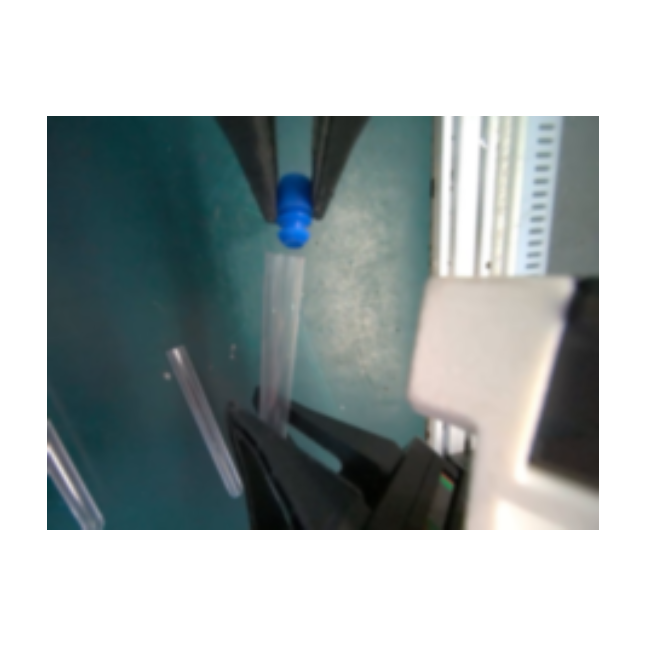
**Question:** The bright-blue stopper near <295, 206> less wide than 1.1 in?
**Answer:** Yes

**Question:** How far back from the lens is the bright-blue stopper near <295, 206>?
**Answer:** 3.4 in

